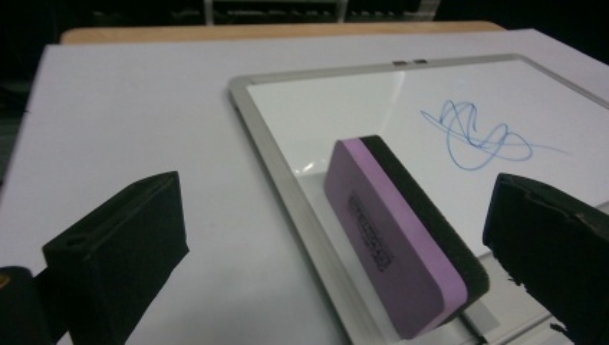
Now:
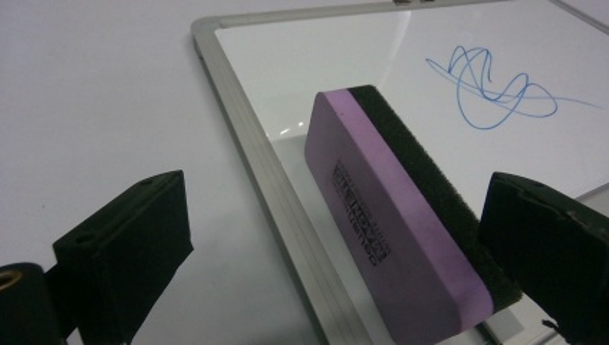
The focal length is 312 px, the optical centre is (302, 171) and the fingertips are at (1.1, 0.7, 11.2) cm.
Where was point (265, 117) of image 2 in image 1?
[290, 157]
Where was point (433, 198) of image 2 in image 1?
[424, 217]
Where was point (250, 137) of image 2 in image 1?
[280, 173]
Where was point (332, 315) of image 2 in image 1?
[348, 309]
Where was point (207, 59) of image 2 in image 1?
[242, 110]
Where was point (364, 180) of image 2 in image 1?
[373, 205]
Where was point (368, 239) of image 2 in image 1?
[376, 251]
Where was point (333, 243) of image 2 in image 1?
[348, 257]
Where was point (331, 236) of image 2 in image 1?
[346, 252]
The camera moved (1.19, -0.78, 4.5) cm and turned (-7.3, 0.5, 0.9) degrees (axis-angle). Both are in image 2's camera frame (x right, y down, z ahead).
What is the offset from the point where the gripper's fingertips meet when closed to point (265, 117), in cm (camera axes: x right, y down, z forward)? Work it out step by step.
In image 1: (290, 157)
Lens distortion: small
Without the rotation = (290, 157) rotated by (7.3, -0.5, -0.9) degrees = (287, 117)
Disparity in x = 287 - 265 = 22 px
Pixels from centre = 287 - 302 = -15 px
Depth = (focal length × move right - pixels from centre × move ahead) / disparity = (312 × 1.19 - (-15) × 4.5) / 22 = (371.28 - (-67.5)) / 22 = 438.78 / 22 = 19.9 cm
Right of the camera = (x - centre x) × depth / focal length = (265 - 302) × 19.9 / 312 = -2.4 cm
Down from the camera = (y - centre y) × depth / focal length = (117 - 171) × 19.9 / 312 = -3.4 cm
Offset = (right, down, depth) - fingertips = (-2.4, -3.4, 19.9) - (1.1, 0.7, 11.2) = (-3.5, -4.1, 8.7) cm
Would closing now pinch that exact spot? no
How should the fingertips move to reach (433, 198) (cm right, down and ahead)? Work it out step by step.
In image 1: (424, 217)
Lens distortion: small
Without the rotation = (424, 217) rotated by (7.3, -0.5, -0.9) degrees = (420, 175)
Disparity in y = 175 - 198 = -23 px
Pixels from centre = 175 - 171 = 4 px
Depth = (focal length × move down - pixels from centre × move ahead) / disparity = (312 × (-0.78) - 4 × 4.5) / (-23) = (-243.36 - 18) / (-23) = -261.36 / (-23) = 11.4 cm
Right of the camera = (x - centre x) × depth / focal length = (433 - 302) × 11.4 / 312 = 4.8 cm
Down from the camera = (y - centre y) × depth / focal length = (198 - 171) × 11.4 / 312 = 1.0 cm
Offset = (right, down, depth) - fingertips = (4.8, 1.0, 11.4) - (1.1, 0.7, 11.2) = (3.7, 0.3, 0.2) cm
Would closing now pinch that exact spot? maybe
